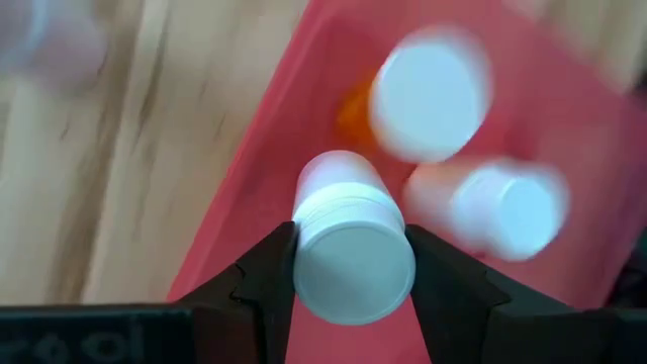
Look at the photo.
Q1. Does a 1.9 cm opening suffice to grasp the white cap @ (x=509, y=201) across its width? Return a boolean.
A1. False

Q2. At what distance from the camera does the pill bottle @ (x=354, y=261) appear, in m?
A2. 0.091 m.

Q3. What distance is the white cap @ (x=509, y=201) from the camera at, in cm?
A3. 13.3 cm.

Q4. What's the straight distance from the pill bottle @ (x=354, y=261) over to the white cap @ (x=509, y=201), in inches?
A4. 3.2 in.

